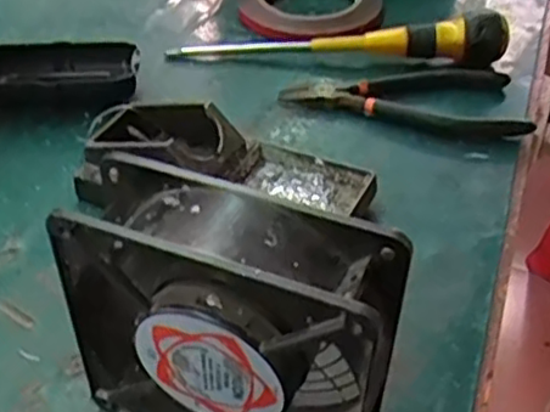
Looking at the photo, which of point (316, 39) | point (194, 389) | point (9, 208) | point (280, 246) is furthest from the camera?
point (316, 39)

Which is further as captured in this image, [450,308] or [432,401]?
[450,308]

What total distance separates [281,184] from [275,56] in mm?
150

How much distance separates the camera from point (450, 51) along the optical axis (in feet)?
1.750

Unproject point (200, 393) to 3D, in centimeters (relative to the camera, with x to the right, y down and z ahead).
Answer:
(-2.9, 7.3, 28.3)

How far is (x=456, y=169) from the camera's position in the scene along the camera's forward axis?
46.1cm

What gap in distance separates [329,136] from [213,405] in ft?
0.805

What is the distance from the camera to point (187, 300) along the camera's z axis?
10.15 inches

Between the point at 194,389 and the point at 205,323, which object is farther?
the point at 194,389

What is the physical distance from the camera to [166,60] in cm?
55.5

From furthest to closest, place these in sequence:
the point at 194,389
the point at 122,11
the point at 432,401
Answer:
the point at 122,11, the point at 432,401, the point at 194,389

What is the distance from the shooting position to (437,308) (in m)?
0.377

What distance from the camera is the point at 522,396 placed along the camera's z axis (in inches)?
52.61

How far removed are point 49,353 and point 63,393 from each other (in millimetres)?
26

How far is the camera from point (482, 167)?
0.464 meters

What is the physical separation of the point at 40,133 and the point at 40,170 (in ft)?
0.150

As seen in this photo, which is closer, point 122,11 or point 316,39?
point 316,39

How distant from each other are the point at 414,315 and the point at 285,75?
22.9cm

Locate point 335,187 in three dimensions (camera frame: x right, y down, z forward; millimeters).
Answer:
(35, -11, 439)

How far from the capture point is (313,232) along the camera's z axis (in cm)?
25.5

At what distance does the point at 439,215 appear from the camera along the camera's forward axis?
16.66 inches

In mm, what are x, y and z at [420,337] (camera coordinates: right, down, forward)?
(71, 64, 363)
